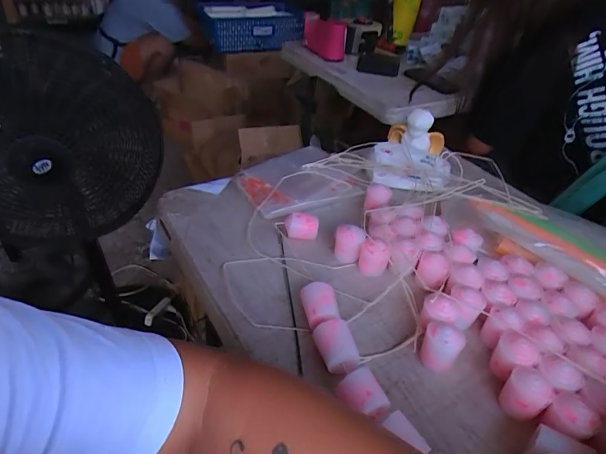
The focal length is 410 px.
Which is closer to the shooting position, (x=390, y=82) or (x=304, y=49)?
(x=390, y=82)

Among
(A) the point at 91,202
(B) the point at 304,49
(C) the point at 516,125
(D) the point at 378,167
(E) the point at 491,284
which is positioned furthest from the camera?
(B) the point at 304,49

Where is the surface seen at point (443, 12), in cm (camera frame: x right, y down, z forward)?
(46.2, -70.6, 134.1)

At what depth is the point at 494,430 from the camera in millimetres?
375

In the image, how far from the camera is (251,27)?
218.6 centimetres

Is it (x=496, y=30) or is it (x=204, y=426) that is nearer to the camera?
(x=204, y=426)

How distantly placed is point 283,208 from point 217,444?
1.275 feet

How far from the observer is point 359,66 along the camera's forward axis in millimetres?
1201

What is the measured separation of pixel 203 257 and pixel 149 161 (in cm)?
45.4

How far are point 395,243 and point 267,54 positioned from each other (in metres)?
1.99

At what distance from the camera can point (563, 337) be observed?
43.1 cm

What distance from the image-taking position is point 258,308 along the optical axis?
0.46 meters

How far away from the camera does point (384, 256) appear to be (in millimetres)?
508

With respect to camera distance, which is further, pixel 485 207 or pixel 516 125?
pixel 516 125

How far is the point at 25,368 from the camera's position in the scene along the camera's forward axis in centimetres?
18.7

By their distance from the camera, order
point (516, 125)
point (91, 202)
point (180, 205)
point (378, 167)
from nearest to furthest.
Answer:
1. point (180, 205)
2. point (378, 167)
3. point (91, 202)
4. point (516, 125)

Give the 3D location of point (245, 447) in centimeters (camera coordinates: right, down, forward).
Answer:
(-3.4, 12.8, 23.8)

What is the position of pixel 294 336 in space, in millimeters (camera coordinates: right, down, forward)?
(-9, 118, 438)

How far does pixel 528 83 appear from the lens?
3.437 ft

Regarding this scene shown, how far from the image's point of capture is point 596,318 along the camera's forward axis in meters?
0.46

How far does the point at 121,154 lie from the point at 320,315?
0.59 meters

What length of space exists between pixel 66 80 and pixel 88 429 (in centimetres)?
68.7

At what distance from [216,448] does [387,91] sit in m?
1.04
